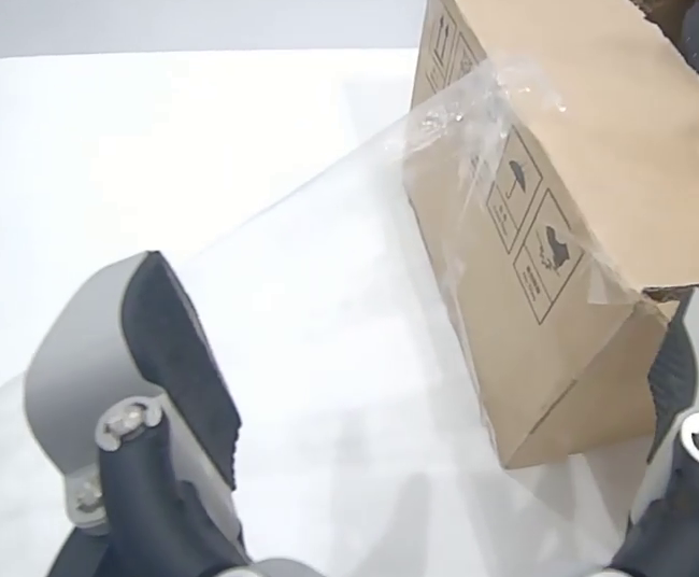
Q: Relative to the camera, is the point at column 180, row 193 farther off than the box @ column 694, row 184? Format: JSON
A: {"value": true}
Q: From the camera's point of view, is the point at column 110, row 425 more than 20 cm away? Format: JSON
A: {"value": false}
